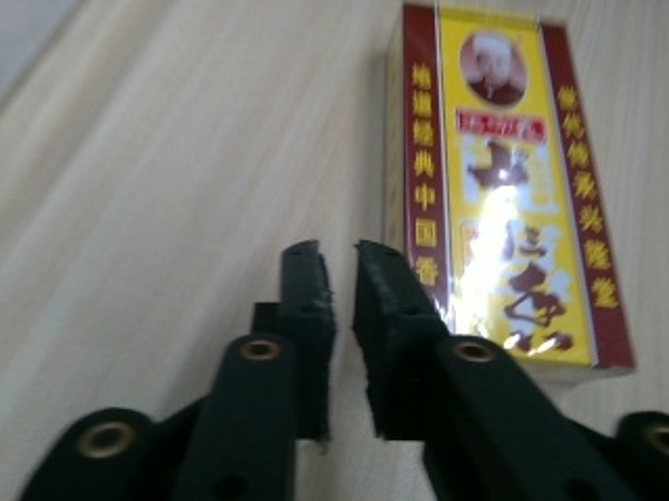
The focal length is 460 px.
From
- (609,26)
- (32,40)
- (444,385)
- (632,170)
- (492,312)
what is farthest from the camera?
(609,26)

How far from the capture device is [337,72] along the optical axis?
6.73 inches

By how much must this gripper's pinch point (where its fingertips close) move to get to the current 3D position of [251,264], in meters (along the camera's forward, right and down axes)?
(0.022, -0.026, -0.003)

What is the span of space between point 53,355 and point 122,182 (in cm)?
5.5

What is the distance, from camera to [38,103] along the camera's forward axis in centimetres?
14.4

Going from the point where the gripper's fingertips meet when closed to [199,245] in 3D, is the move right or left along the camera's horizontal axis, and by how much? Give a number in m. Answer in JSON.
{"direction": "left", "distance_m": 0.042}

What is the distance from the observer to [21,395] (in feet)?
0.363

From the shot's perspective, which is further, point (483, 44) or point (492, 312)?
point (483, 44)

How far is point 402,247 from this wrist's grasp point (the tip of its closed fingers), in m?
0.021

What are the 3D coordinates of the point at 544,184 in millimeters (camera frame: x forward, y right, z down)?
(133, 59, -19)

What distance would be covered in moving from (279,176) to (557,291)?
0.088 meters

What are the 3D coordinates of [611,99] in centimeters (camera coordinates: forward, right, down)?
(19.0, 11.1, -6.1)

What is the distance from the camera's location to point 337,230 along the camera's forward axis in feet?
0.477

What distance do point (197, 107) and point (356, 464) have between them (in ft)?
0.405

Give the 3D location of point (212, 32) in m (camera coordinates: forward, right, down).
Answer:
(0.168, -0.047, -0.083)

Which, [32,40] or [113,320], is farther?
[32,40]

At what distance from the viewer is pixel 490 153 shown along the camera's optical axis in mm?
134

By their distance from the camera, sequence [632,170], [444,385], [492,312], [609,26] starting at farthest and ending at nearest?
[609,26]
[632,170]
[492,312]
[444,385]

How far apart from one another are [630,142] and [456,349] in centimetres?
15.6

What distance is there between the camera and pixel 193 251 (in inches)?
5.28

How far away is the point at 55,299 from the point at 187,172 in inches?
2.15

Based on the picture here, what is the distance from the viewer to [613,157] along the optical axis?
17.8 centimetres

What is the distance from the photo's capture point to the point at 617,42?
0.672 ft

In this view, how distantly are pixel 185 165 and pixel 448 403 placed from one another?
0.113m

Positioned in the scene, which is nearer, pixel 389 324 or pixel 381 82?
pixel 389 324

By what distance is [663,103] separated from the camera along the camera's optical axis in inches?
7.64

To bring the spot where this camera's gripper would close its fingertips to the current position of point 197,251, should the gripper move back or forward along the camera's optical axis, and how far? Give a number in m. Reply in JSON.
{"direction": "forward", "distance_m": 0.020}
